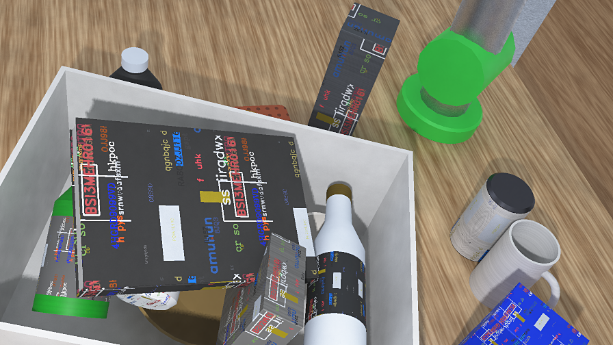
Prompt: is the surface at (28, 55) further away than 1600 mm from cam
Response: no

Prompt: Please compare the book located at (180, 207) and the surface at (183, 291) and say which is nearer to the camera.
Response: the book located at (180, 207)

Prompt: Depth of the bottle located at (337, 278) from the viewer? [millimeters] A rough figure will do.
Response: 606 mm

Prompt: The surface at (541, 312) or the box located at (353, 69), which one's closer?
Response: the surface at (541, 312)

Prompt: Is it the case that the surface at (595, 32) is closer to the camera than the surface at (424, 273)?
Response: no

